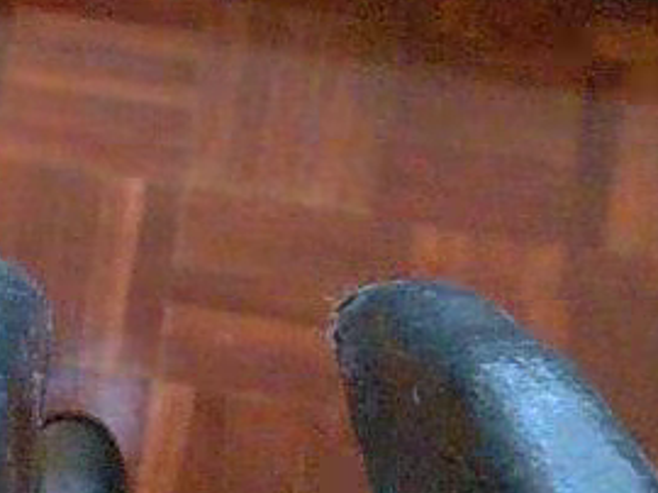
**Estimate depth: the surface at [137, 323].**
64.2 cm.

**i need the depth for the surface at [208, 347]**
65.0 cm.

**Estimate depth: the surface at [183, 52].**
65.7 cm.

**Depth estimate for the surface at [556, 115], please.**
70.6 cm.

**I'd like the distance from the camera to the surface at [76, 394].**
63.0 cm.

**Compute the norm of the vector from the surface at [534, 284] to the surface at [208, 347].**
22.8 cm.

